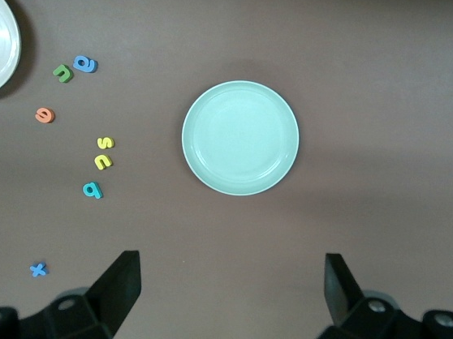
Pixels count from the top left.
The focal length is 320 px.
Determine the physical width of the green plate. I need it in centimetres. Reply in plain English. Just about 20.1cm.
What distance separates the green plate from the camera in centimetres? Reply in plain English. The depth is 55.5cm.
